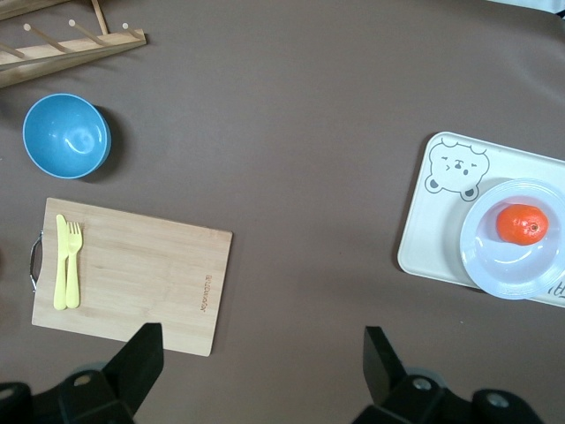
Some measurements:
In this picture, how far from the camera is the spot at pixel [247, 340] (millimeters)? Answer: 648 mm.
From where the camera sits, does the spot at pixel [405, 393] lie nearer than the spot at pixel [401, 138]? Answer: Yes.
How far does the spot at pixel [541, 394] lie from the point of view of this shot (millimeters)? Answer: 677 mm.
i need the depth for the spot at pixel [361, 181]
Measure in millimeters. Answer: 623 mm.
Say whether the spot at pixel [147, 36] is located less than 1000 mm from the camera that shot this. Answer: Yes.
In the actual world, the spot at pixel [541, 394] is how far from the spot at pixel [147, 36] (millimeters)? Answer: 1004 mm.
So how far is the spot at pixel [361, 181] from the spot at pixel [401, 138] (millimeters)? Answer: 106 mm.
